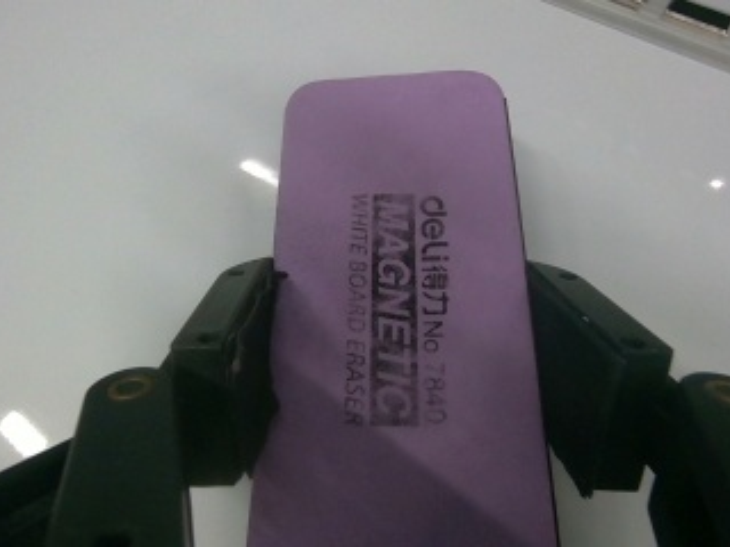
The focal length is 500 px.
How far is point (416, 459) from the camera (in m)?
0.08
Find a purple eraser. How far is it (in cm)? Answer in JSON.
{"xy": [402, 463], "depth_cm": 7.6}
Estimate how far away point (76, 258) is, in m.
0.14
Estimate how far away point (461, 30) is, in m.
0.15
